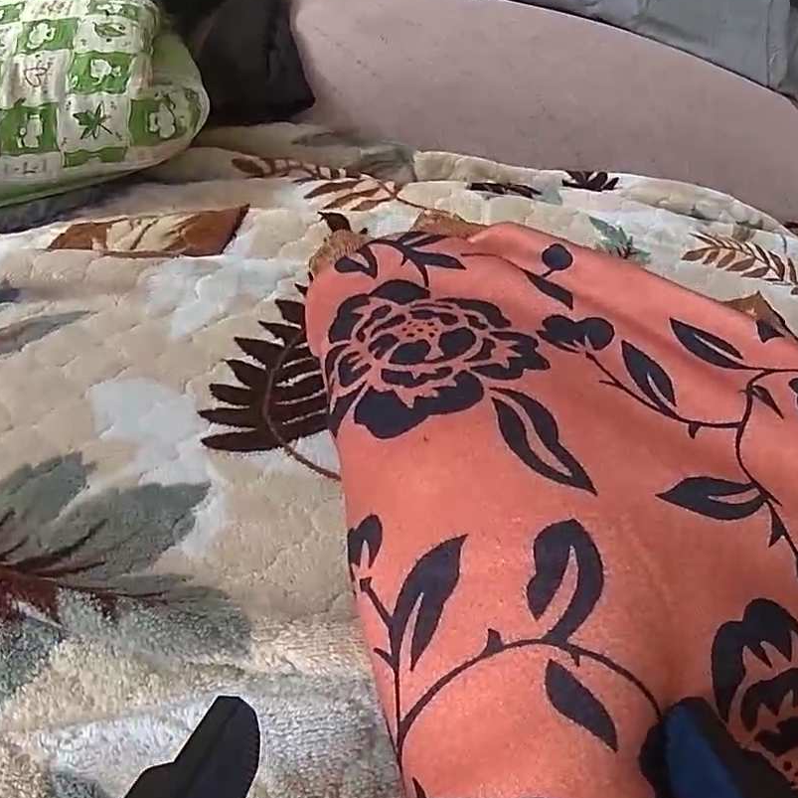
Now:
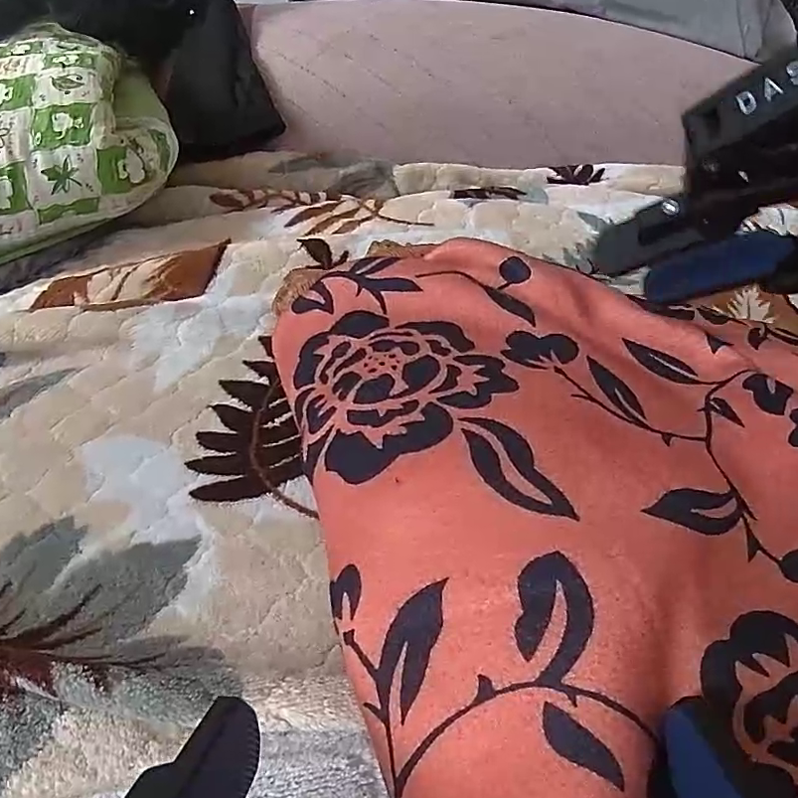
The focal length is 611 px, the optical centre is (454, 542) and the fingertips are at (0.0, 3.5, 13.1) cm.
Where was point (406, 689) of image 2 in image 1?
[418, 637]
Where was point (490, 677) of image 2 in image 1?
[499, 632]
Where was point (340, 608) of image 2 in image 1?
[358, 555]
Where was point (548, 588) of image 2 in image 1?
[562, 553]
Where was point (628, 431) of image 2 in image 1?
[652, 419]
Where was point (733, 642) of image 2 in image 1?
[745, 625]
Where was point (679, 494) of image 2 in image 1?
[697, 481]
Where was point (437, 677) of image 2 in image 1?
[449, 628]
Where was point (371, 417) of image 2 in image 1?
[404, 378]
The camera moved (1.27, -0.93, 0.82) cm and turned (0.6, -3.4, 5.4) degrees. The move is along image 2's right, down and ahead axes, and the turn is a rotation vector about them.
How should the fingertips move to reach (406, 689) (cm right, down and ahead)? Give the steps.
Same point in image 1: (418, 637)
Lens distortion: small
Corrected for the turn = (418, 637) rotated by (-0.6, 3.4, -5.4) degrees = (464, 645)
Shift in x = 464 - 406 = 58 px
Pixels from centre = 464 - 454 = 10 px
Depth = (focal length × move right - pixels from centre × move ahead) / shift = (611 × 1.27 - 10 × 0.82) / 58 = (775.97 - 8.2) / 58 = 767.77 / 58 = 13.2 cm
Right of the camera = (x - centre x) × depth / focal length = (406 - 454) × 13.2 / 611 = -1.0 cm
Down from the camera = (y - centre y) × depth / focal length = (689 - 542) × 13.2 / 611 = 3.2 cm
From the fingertips = (right, down, depth) - fingertips = (-1.0, 3.2, 13.2) - (0.0, 3.5, 13.1) = (-1.0, -0.3, 0.1) cm
If I closed now, would that point be between the fingertips? yes
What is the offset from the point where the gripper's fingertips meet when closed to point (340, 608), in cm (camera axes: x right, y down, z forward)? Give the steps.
Same point in image 1: (358, 555)
Lens distortion: small
Corrected for the turn = (358, 555) rotated by (-0.6, 3.4, -5.4) degrees = (397, 568)
Shift in x = 397 - 340 = 57 px
Pixels from centre = 397 - 454 = -57 px
Depth = (focal length × move right - pixels from centre × move ahead) / shift = (611 × 1.27 - (-57) × 0.82) / 57 = (775.97 - (-46.74)) / 57 = 822.71 / 57 = 14.4 cm
Right of the camera = (x - centre x) × depth / focal length = (340 - 454) × 14.4 / 611 = -2.7 cm
Down from the camera = (y - centre y) × depth / focal length = (608 - 542) × 14.4 / 611 = 1.6 cm
From the fingertips = (right, down, depth) - fingertips = (-2.7, 1.6, 14.4) - (0.0, 3.5, 13.1) = (-2.7, -1.9, 1.3) cm
If I closed now, would that point be between the fingertips? no
